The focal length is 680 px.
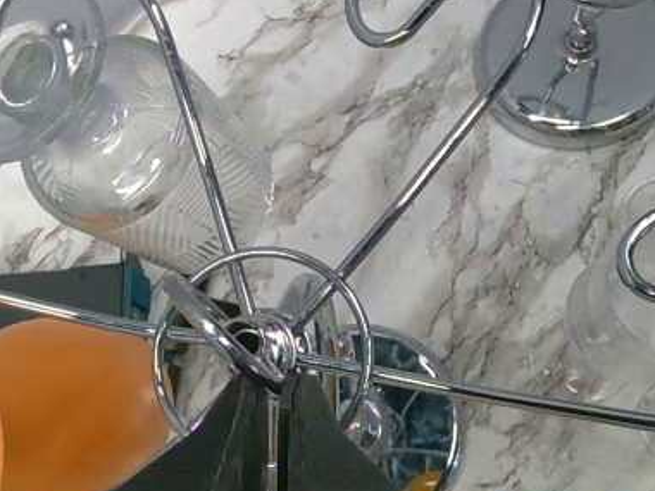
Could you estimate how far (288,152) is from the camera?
21.44 inches

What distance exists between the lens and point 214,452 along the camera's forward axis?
3.68 inches

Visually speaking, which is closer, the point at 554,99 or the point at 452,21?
the point at 554,99

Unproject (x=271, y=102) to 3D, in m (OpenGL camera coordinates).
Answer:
(-0.046, 0.115, -0.561)

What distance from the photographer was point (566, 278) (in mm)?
487

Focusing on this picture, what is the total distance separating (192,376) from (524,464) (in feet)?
0.802

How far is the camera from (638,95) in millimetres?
505

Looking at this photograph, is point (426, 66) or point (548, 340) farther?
point (426, 66)

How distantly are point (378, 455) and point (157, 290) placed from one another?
211mm

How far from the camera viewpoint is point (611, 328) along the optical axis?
0.314 meters

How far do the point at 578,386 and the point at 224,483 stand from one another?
0.428m

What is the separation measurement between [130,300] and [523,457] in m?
0.295

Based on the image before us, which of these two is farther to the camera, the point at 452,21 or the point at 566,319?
the point at 452,21

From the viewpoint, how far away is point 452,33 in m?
0.560

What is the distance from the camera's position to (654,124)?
516 millimetres

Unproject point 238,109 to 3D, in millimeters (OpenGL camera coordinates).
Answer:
(-73, 111, -563)

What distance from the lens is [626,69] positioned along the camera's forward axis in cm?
51.1

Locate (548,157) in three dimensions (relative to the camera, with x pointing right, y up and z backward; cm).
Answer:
(16.6, 6.5, -51.8)

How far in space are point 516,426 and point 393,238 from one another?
16.1 centimetres

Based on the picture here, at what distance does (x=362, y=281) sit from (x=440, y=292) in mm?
57

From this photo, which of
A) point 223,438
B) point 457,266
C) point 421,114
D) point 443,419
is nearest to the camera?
point 223,438

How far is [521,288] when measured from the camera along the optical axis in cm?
48.9

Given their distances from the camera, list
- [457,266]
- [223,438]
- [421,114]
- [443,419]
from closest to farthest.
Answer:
[223,438] → [443,419] → [457,266] → [421,114]
